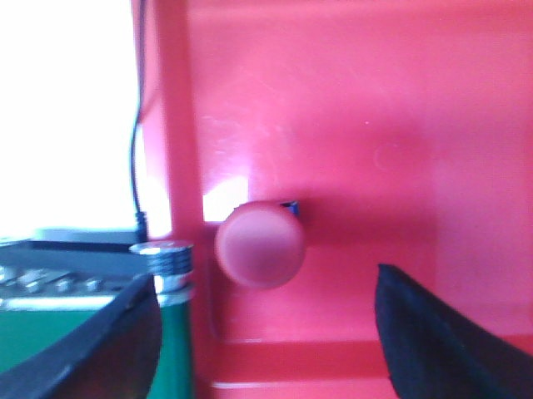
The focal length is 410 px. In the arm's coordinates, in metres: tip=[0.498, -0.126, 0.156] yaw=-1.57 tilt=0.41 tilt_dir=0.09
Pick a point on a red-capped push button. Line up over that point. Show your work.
Red-capped push button: pixel (260, 243)
Spot straight below the gripper: (277, 273)
Gap right in the image ≈ -0.007 m
Gap up in the image ≈ 0.013 m
Image right, in the arm's axes = (cos(yaw), sin(yaw)) = (cos(-1.57), sin(-1.57)) = (0.001, -1.000)
Image up, in the arm's axes = (-sin(yaw), cos(yaw)) = (1.000, 0.001)
Move = gap right × image right + gap up × image up = -0.007 × (0.001, -1.000) + 0.013 × (1.000, 0.001) = (0.013, 0.007) m
Target = tip + move = (0.498, -0.126) + (0.013, 0.007) = (0.511, -0.119) m
Length of the move = √(0.013² + 0.007²) = 0.015 m
Already lined up (within 0.02 m)? 0.015 < 0.02, so yes
